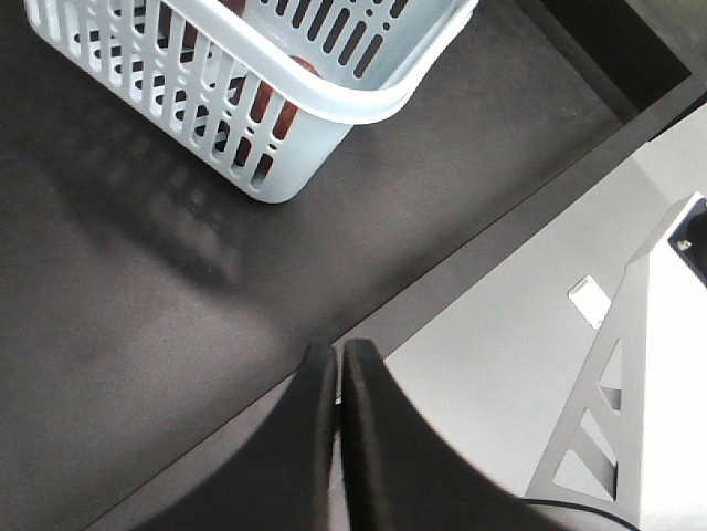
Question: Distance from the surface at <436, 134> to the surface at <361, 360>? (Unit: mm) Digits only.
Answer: 426

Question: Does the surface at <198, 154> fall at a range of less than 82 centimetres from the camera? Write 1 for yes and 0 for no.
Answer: 1

